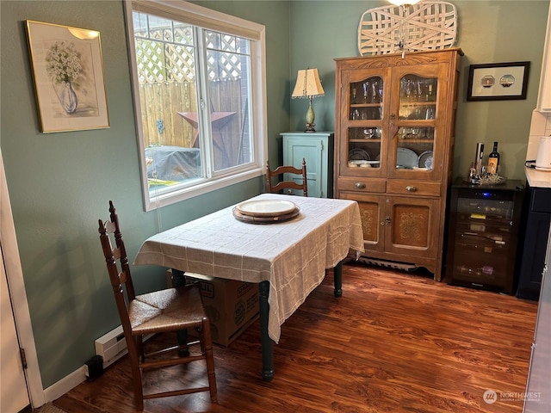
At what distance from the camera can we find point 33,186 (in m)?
1.93

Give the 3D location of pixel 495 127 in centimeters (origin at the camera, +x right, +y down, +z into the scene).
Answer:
(188, -67, 344)

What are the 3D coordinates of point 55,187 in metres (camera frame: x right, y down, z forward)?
(-1.11, -0.10, 2.04)

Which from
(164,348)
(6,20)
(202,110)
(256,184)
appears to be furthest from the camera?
(256,184)

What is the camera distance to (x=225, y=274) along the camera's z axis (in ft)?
6.70

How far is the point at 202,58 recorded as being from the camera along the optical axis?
307cm

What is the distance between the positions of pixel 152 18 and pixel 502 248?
10.1 ft

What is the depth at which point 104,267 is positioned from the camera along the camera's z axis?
7.65ft

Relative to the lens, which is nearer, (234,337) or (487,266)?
(234,337)

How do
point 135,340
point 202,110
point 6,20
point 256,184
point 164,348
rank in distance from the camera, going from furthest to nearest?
1. point 256,184
2. point 202,110
3. point 164,348
4. point 135,340
5. point 6,20

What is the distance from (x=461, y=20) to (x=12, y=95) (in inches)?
132

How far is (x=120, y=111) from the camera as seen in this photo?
2348 millimetres

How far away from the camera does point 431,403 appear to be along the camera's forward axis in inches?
80.7

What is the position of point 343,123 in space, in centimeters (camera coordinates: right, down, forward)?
(61, -75, 364)

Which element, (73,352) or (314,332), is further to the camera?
(314,332)

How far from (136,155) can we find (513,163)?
3036 mm

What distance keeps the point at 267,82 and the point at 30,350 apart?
2899 millimetres

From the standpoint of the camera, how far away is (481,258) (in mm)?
3262

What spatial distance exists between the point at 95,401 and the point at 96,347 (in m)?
0.32

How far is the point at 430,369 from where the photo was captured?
90.7 inches

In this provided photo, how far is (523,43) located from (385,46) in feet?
3.59

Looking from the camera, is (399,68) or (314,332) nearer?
(314,332)

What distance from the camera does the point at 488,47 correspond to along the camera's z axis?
3348mm
